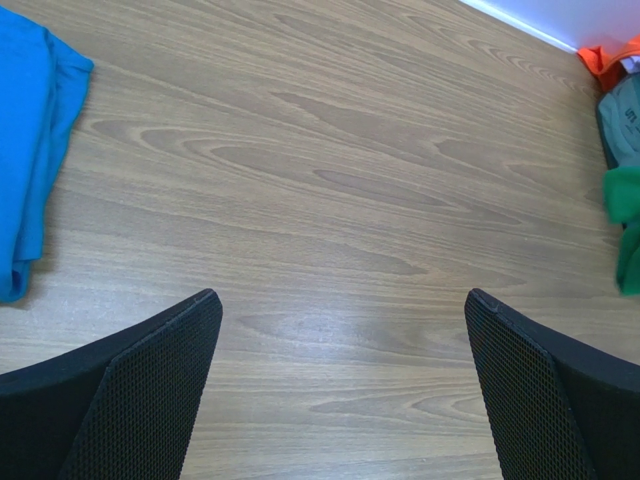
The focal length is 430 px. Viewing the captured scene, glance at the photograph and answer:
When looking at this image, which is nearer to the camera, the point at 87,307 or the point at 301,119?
the point at 87,307

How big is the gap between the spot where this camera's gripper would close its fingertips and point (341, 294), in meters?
0.252

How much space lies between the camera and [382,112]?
47.4cm

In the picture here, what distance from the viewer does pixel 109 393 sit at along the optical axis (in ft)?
0.288

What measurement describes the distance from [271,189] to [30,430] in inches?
13.53

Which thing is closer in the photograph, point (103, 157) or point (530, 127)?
point (103, 157)

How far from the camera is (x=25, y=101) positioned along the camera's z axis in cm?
31.6

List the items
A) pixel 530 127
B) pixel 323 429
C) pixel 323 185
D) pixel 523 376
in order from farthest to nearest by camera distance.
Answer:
pixel 530 127 → pixel 323 185 → pixel 323 429 → pixel 523 376

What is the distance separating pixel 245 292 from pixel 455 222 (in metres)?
0.241

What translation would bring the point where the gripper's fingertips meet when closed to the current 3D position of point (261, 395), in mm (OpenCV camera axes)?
(-55, 104, 203)

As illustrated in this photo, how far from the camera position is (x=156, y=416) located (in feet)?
0.348

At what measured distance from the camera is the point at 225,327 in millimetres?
357

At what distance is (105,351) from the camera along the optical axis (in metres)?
0.096

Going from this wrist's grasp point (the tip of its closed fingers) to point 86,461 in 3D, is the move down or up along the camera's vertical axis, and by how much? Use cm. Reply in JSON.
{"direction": "down", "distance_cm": 1.9}

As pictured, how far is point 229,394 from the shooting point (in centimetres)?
34.4

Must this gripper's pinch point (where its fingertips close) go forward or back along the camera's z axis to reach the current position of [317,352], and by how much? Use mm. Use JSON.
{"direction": "forward", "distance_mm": 228}

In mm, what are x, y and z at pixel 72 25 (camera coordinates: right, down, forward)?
(-206, -180, 383)

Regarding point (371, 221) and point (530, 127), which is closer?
point (371, 221)

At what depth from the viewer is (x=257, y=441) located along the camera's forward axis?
0.341 meters

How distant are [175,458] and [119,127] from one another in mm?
322

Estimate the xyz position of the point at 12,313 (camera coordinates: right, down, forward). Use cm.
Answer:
(-20.9, 5.1, 31.3)

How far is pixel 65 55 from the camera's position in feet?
1.166

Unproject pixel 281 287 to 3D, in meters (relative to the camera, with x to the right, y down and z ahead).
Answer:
(-0.033, 0.042, 0.381)

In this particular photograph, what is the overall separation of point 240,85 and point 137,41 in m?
0.093

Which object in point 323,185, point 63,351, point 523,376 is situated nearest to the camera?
point 523,376

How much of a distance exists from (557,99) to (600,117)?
0.084 meters

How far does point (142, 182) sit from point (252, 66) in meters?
0.160
